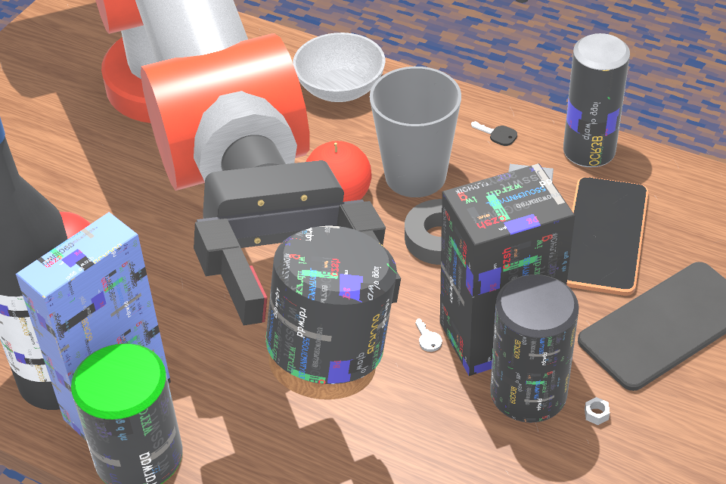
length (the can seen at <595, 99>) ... 0.14 metres
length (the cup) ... 0.13 metres
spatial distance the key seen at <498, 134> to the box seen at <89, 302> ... 0.52 metres
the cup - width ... 0.07 metres
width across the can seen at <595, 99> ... 0.05 metres
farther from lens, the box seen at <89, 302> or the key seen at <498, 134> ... The key
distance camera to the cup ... 1.26 metres
